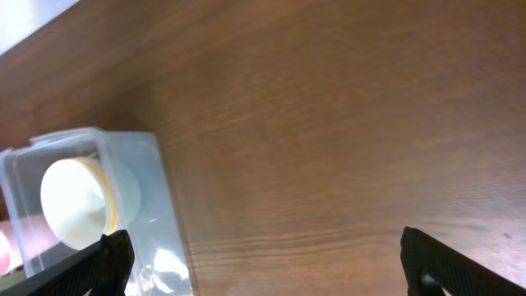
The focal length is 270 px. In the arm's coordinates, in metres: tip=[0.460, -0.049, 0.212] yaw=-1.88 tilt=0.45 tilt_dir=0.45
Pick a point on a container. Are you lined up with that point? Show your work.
Container: pixel (119, 149)
Going straight down, the gripper lands at: (323, 159)
Gap right in the picture ≈ -0.221 m
Gap up in the picture ≈ 0.009 m
Picture right, in the arm's axes = (cos(yaw), sin(yaw)) = (cos(-1.88), sin(-1.88)) = (-0.304, -0.953)
Picture up, in the arm's axes = (-sin(yaw), cos(yaw)) = (0.953, -0.304)
Move = gap right × picture right + gap up × picture up = -0.221 × (-0.304, -0.953) + 0.009 × (0.953, -0.304) = (0.076, 0.208) m
New position = tip + move = (0.460, -0.049) + (0.076, 0.208) = (0.536, 0.159) m
Length of the move = √(0.076² + 0.208²) = 0.221 m
Lined up (within 0.02 m)? 0.221 ≥ 0.02, so no
